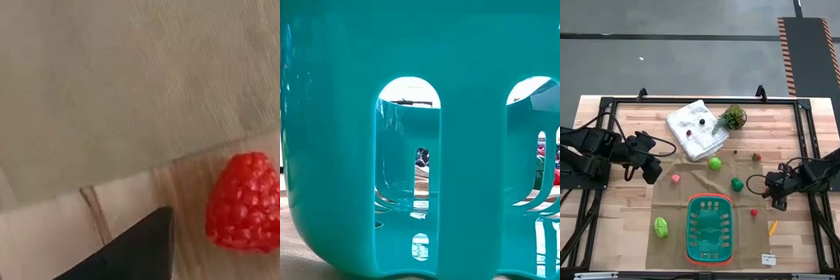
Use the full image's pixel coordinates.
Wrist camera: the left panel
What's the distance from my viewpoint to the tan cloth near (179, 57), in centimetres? 11.5 cm
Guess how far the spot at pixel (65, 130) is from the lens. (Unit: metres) 0.122 m
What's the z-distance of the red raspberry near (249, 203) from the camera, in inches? 3.7 in
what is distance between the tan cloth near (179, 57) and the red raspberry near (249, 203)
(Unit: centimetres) 5.0 cm
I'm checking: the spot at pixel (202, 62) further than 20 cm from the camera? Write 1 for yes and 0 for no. 0
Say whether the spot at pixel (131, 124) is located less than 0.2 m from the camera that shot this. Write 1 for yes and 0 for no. 1
